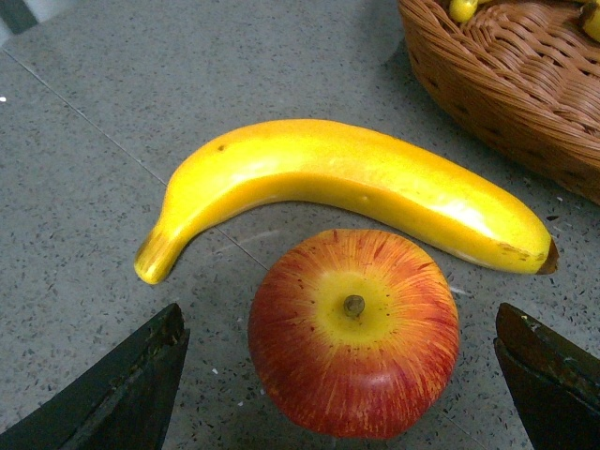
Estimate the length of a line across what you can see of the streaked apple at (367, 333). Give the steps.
True size ≈ 6.4 cm
Opposite edges: (248, 330), (458, 336)
Size in the image = √((458 − 248)² + (336 − 330)²) = 210 px
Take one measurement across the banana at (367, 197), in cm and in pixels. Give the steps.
True size ≈ 16.4 cm
Opposite edges: (163, 203), (509, 193)
Size in the image = √((509 − 163)² + (203 − 193)²) = 346 px
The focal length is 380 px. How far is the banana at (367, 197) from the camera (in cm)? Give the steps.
Depth = focal length × true size / size in the image = 380 × 16.4 / 346 = 18.0 cm
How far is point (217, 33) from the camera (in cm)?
27.7
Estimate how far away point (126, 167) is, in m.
0.217
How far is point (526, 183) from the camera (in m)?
0.215
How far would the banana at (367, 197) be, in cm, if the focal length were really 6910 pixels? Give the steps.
Depth = focal length × true size / size in the image = 6910 × 16.4 / 346 = 327.5 cm
